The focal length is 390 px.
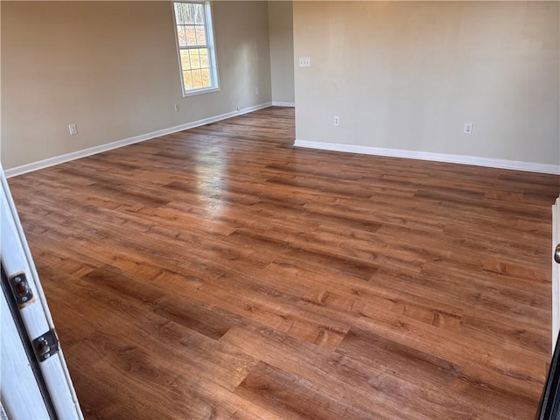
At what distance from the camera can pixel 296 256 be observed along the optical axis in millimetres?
2574

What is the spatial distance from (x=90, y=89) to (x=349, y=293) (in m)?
4.66

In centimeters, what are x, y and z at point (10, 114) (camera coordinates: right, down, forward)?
(-307, -109, 439)

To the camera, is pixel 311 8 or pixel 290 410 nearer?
pixel 290 410

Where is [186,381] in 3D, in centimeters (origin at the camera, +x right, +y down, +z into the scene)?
(-40, 74, 165)

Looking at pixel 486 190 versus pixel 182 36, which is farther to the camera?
pixel 182 36

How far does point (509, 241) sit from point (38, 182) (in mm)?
4592

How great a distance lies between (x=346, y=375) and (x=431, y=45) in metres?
3.70

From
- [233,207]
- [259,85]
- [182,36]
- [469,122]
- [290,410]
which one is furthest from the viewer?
[259,85]

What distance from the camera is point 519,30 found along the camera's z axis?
3648mm

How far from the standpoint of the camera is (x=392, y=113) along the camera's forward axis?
455 centimetres

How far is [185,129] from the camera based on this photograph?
6641 millimetres

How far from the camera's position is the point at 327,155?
4895mm

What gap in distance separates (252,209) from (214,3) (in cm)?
504

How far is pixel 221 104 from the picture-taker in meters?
7.42

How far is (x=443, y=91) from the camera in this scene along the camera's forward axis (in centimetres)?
419

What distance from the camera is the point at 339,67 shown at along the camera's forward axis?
4.68 meters

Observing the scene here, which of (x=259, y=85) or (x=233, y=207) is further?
(x=259, y=85)

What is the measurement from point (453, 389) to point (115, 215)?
2.83 metres

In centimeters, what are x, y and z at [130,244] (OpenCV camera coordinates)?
(-108, 25, 281)

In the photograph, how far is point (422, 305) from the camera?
207cm

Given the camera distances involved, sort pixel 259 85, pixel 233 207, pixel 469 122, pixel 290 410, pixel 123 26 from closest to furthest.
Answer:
pixel 290 410, pixel 233 207, pixel 469 122, pixel 123 26, pixel 259 85

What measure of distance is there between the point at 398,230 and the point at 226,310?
148cm
